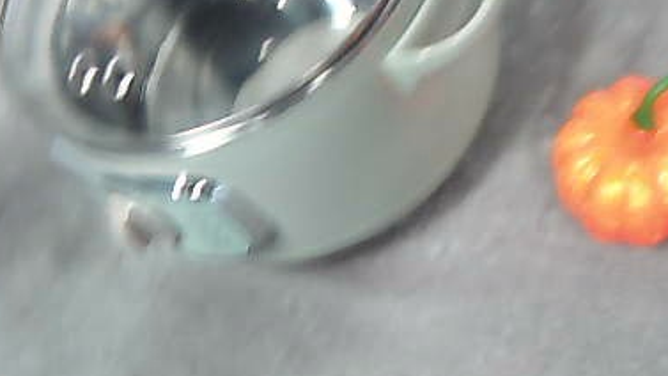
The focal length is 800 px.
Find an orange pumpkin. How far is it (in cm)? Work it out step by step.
Location: (640, 155)
Edges: (620, 80), (659, 242)
Apparent size = sqrt((659 - 620)^2 + (242 - 80)^2) = 167 px
True size ≈ 8.0 cm
Depth = focal length * true size / apparent size = 800 * 8.0 / 167 = 38.3 cm
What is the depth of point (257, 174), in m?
0.36
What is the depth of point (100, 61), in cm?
46.4
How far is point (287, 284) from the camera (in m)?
0.46
